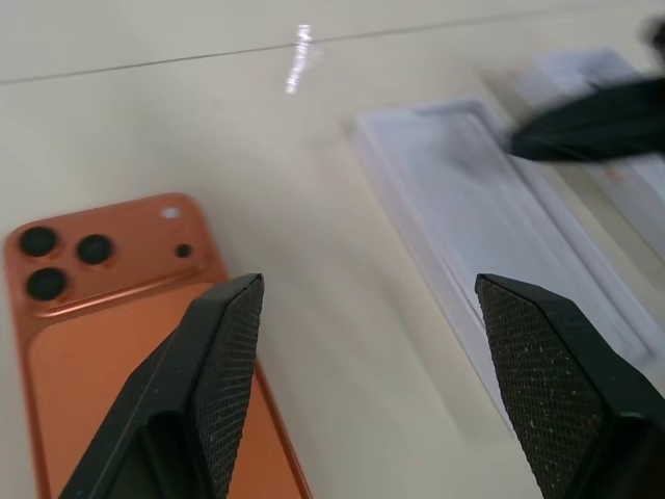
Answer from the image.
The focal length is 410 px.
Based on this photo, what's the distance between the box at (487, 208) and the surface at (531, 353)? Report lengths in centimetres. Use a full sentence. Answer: Taking depth into account, the box at (487, 208) and the surface at (531, 353) are 18.9 cm apart.
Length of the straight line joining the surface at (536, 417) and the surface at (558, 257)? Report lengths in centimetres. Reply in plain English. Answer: Straight-line distance, the surface at (536, 417) to the surface at (558, 257): 19.7 cm.
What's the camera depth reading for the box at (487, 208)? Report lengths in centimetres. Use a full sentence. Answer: The camera is separated from the box at (487, 208) by 25.0 cm.
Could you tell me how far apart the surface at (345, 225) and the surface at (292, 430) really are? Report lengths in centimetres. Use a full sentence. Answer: The 3D distance between the surface at (345, 225) and the surface at (292, 430) comes to 10.8 cm.
